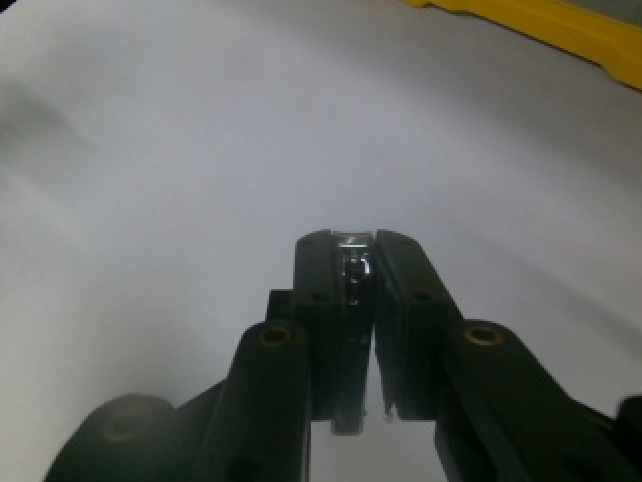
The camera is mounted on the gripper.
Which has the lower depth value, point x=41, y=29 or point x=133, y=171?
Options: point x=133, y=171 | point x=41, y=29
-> point x=133, y=171
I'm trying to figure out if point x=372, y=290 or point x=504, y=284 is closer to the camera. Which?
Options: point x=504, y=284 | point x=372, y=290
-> point x=372, y=290
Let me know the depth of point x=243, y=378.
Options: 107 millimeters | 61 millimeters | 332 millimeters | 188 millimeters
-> 61 millimeters
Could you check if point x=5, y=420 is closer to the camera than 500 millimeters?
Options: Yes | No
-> Yes
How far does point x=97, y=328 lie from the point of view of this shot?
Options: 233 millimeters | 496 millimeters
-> 233 millimeters
